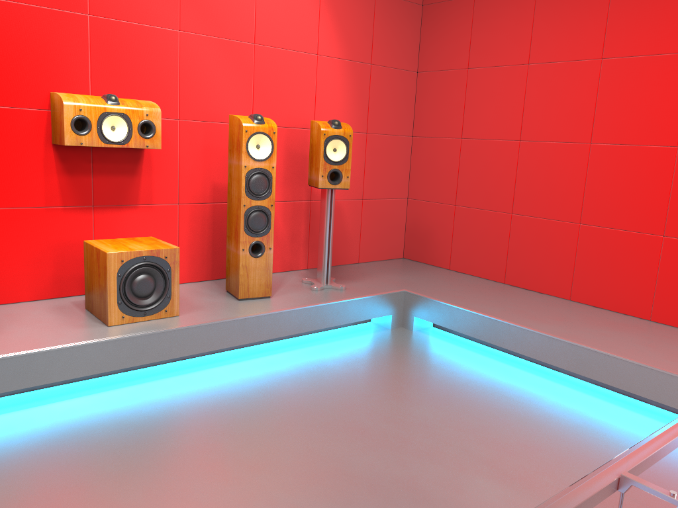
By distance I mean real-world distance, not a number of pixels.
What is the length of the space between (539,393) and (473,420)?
0.52 metres

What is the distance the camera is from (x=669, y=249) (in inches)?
130

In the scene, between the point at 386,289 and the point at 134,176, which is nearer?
the point at 134,176

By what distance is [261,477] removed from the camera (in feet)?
6.77

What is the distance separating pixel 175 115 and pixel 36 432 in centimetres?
192

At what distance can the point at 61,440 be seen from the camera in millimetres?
2232

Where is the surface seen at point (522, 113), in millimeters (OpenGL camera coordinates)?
(1237, 947, -3954)

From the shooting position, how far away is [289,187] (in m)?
4.05

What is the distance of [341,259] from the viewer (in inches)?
176

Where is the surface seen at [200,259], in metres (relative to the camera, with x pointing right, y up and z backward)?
(-0.88, -0.04, -3.72)

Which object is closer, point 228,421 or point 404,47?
point 228,421

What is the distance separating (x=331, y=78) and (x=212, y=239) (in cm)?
142

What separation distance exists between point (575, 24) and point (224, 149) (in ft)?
7.57

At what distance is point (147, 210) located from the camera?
3441 mm

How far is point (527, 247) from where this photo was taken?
4006 millimetres

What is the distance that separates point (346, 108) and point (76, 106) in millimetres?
1947

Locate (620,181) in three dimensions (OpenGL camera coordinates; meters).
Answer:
(1.67, 0.43, -3.49)

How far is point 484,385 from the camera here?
2976 mm

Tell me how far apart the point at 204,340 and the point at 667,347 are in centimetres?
232

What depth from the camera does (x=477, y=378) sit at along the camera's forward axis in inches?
121

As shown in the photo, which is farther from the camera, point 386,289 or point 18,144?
point 386,289

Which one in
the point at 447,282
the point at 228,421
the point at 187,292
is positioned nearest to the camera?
the point at 228,421

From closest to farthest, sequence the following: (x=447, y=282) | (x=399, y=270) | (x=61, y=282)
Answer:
(x=61, y=282)
(x=447, y=282)
(x=399, y=270)
